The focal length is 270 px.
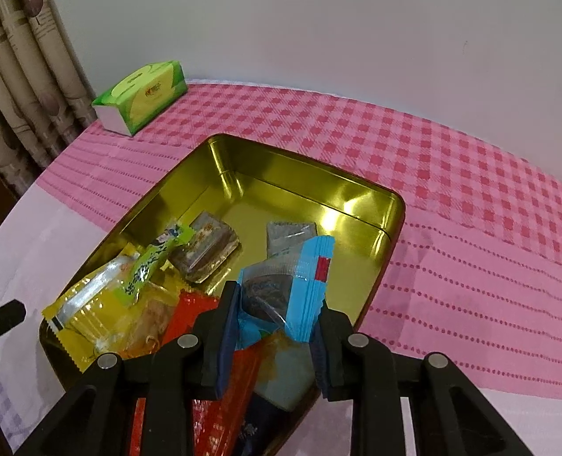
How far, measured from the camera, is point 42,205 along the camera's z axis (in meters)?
0.283

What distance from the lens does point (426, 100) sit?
272 millimetres

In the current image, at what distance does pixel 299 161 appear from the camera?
0.651ft

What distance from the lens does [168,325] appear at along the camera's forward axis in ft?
0.445

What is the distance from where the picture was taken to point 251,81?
379 millimetres

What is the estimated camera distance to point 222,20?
30.5cm

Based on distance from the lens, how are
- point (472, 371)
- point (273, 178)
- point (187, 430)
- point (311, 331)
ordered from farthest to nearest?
point (273, 178) → point (472, 371) → point (311, 331) → point (187, 430)

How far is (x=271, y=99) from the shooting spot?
1.128 feet

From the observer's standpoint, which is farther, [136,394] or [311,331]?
[311,331]

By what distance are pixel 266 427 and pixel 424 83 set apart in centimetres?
35.8

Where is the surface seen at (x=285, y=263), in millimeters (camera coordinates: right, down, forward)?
(2, 15, 109)

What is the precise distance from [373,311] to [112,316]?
0.175 meters

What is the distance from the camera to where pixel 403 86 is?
275mm

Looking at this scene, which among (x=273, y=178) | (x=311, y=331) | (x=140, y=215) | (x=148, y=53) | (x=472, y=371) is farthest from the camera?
(x=148, y=53)

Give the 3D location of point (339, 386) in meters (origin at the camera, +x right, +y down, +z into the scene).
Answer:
(0.017, 0.045, 0.066)

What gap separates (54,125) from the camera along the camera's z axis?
1.874ft

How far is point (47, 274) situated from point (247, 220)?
0.239 meters

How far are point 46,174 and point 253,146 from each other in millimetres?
399

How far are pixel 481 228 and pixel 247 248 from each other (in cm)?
20.9

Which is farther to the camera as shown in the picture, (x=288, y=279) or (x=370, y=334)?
(x=370, y=334)

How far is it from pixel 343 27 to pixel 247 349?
0.338 meters

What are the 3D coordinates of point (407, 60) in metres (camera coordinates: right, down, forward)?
(0.150, -0.194, 0.247)
